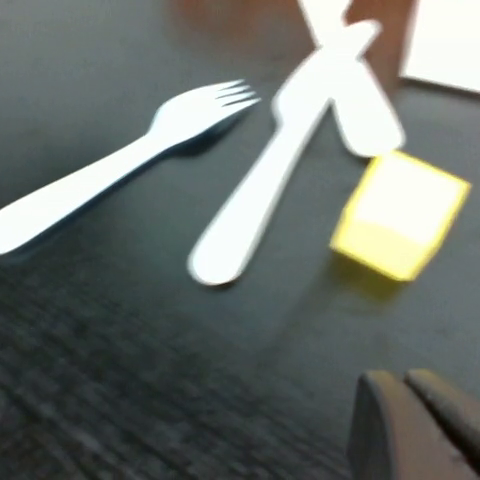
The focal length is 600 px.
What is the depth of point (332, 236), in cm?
28.0
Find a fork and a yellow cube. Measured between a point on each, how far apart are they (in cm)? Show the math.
Fork: pixel (187, 115), depth ≈ 30.2 cm
Yellow cube: pixel (403, 207), depth ≈ 24.6 cm
Offset across the image ≈ 9.8 cm
Depth offset = 30.2 - 24.6 = 5.6 cm
Straight-line distance = √(offset across the image² + depth offset²) = √(9.8² + 5.6²) = 11.3 cm
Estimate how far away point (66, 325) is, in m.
0.267
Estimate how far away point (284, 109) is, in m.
0.311
